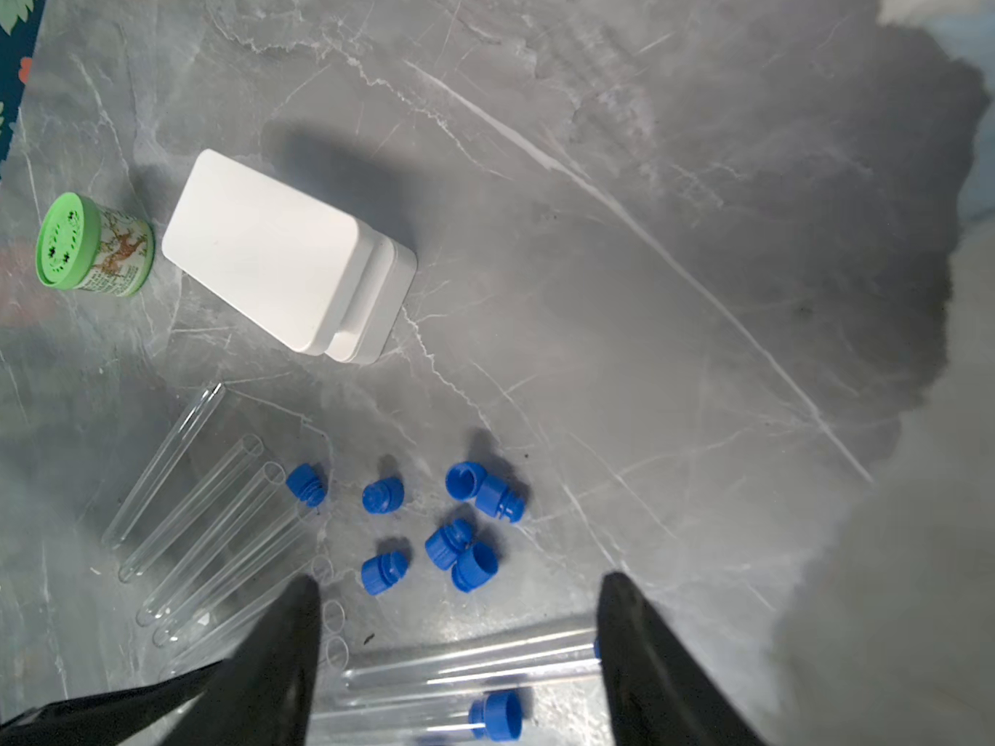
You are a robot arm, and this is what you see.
- Align with the test tube near (x=186, y=429): left or right?
- Left
- please estimate depth for the test tube near (x=186, y=429)
Round it.
- 34 centimeters
- How far is the blue stopper near (x=453, y=538) in front of your fingers, counting only the gripper's forward direction? Round it.
- 10 centimeters
